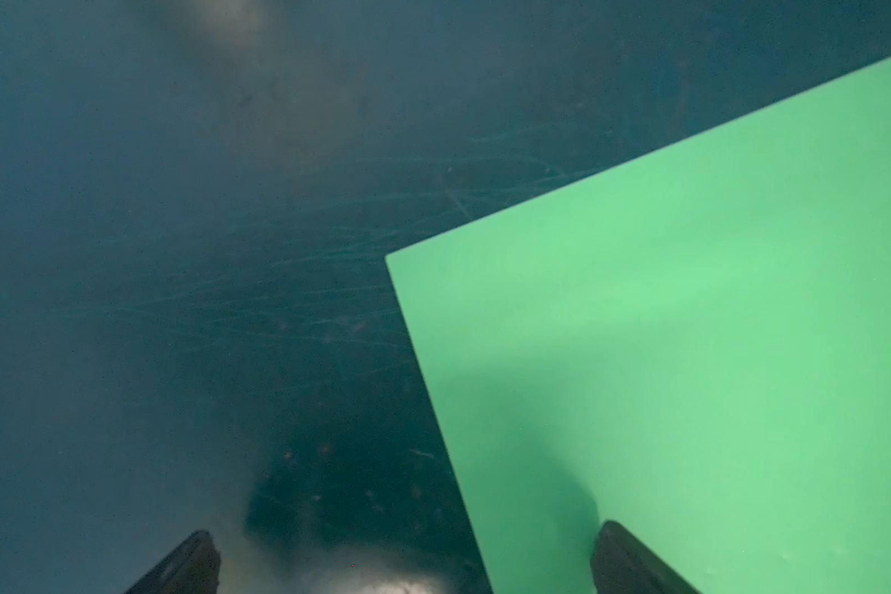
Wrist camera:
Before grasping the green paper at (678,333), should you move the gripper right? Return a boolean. true
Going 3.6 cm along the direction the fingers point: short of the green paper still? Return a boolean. false
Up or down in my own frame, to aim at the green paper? up
